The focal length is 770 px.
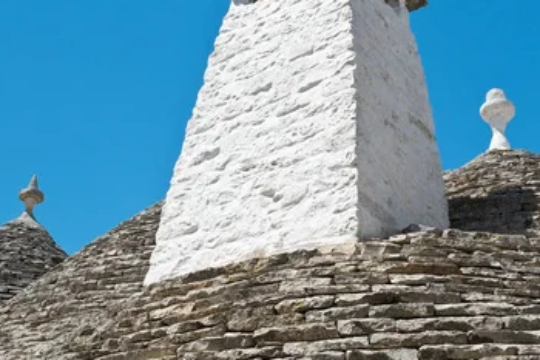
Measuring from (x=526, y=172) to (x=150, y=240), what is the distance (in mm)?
4291

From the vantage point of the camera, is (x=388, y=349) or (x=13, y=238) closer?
(x=388, y=349)

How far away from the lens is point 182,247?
6.93m

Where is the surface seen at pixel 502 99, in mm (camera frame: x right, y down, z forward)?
(3171, -1096, 10279)

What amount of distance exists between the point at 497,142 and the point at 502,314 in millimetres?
5528

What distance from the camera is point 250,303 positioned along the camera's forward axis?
17.3ft

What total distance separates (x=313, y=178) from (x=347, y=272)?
4.45 feet

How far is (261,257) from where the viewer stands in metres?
6.10

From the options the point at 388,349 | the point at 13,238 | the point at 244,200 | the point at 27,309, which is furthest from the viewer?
the point at 13,238

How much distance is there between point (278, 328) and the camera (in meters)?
4.82

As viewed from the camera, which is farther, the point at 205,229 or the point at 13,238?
the point at 13,238

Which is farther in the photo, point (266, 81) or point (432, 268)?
point (266, 81)

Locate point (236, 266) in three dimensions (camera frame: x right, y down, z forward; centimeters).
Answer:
(-25, 67, 603)

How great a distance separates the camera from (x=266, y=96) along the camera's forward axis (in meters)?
7.41

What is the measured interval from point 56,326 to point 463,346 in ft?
14.5

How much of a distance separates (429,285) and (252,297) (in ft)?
4.03

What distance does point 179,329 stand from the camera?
5394 millimetres

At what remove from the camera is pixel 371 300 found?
483 centimetres

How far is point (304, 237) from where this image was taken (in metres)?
6.12

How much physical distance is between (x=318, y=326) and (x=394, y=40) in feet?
13.8

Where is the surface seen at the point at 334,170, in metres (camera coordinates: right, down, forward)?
(0.53, -0.08, 6.31)

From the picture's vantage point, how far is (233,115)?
7.56 metres

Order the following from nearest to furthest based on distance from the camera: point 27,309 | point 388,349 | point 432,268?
point 388,349, point 432,268, point 27,309
